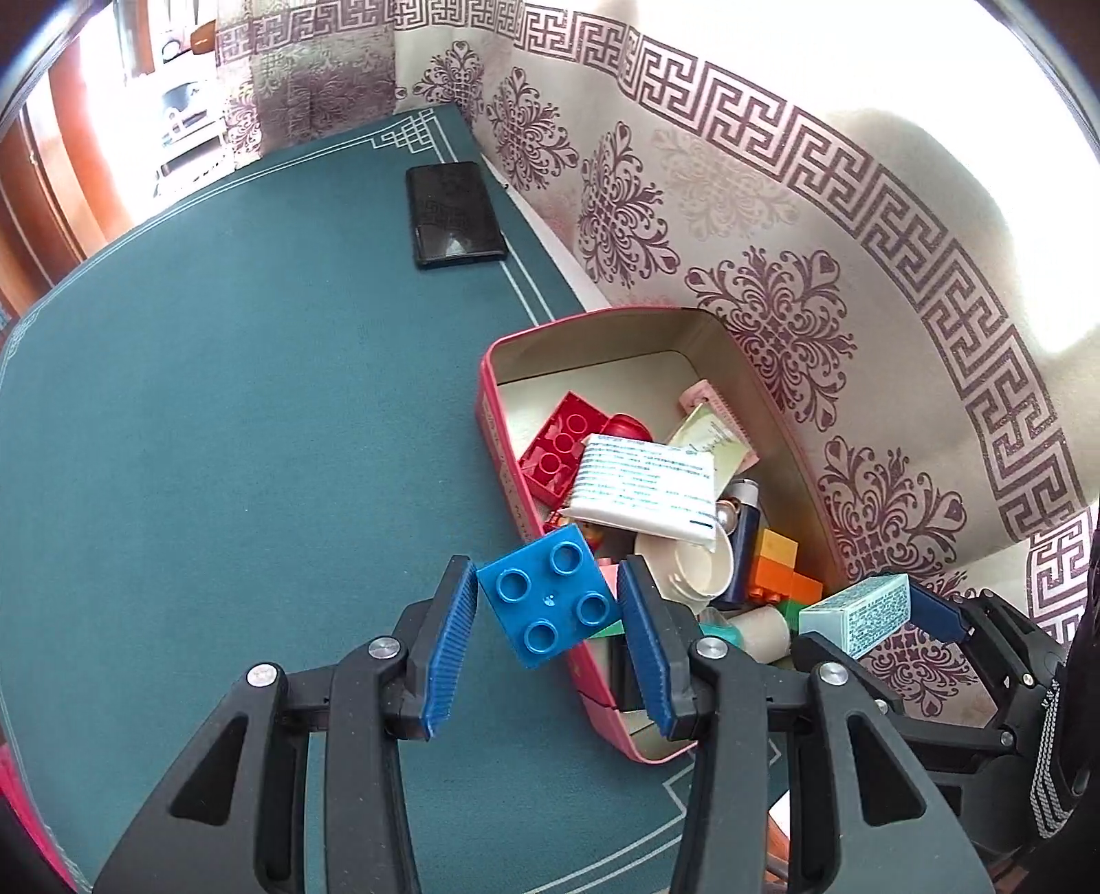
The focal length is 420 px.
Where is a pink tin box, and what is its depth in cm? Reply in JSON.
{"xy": [632, 361], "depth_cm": 30.6}
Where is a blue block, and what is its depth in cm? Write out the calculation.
Position in the image: (548, 591)
Edge pixels: (500, 621), (598, 570)
Span in the image = sqrt((598 - 500)^2 + (621 - 570)^2) = 110 px
Actual span ≈ 3.1 cm
Distance from the camera = focal length * actual span / span in the image = 420 * 3.1 / 110 = 11.8 cm
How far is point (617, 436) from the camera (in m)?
0.226
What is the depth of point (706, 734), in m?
0.060
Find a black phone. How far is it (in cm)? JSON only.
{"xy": [456, 227], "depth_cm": 32.4}
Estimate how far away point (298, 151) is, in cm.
35.1
